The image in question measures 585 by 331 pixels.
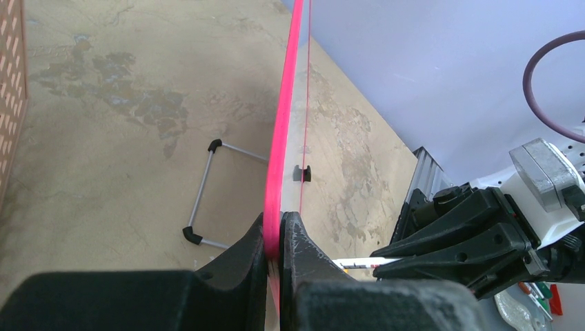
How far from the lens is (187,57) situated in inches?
19.01

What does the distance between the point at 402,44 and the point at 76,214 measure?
760 millimetres

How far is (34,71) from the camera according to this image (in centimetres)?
33.0

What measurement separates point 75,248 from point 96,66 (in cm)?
23.5

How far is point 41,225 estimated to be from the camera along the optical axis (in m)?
0.270

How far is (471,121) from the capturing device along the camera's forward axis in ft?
2.510

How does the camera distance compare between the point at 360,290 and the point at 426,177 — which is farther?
the point at 426,177

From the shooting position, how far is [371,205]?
60.1cm

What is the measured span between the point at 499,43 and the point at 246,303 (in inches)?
32.02

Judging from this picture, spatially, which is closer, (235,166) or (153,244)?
(153,244)

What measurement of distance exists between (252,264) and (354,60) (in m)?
0.832

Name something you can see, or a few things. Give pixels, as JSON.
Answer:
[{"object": "wire stand", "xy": [201, 187]}]

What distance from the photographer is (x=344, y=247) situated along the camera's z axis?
1.640 feet

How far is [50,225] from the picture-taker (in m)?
0.274

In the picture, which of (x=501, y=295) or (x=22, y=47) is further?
(x=501, y=295)

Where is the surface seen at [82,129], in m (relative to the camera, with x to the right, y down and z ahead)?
(-0.242, -0.043, 0.331)

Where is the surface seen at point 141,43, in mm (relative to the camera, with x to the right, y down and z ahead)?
(-232, -187, 438)

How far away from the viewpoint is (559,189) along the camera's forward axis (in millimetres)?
204
